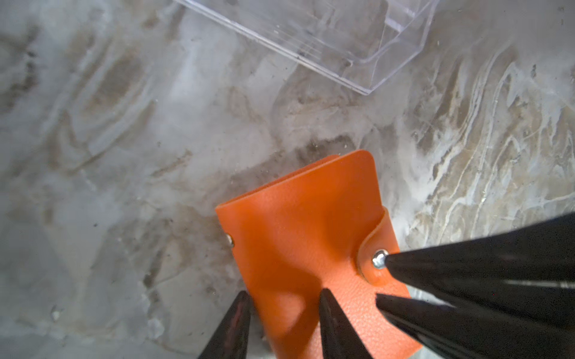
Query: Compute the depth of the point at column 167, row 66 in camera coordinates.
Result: 87mm
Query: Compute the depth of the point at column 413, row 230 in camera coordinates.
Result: 127mm
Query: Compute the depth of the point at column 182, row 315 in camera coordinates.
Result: 92mm
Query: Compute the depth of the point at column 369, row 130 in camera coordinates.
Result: 116mm
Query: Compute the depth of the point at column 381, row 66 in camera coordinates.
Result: 116mm
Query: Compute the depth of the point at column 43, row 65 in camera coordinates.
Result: 76mm
